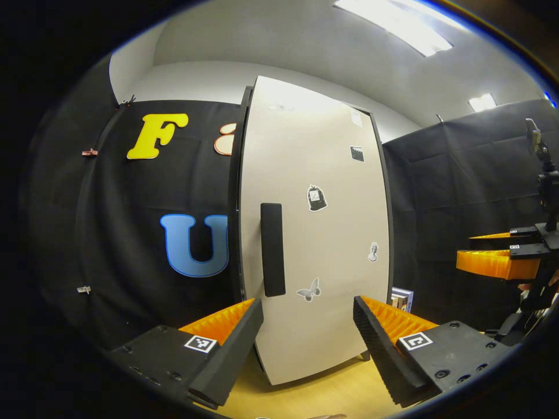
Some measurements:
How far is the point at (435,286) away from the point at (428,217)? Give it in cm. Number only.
56.6

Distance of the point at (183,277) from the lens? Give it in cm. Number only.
66.4

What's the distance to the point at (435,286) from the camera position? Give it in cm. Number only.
83.3

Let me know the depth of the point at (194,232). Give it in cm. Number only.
71.5

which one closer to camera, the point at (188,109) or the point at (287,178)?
point at (287,178)

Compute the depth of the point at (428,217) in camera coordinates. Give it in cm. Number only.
100.7

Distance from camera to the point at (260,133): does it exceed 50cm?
no

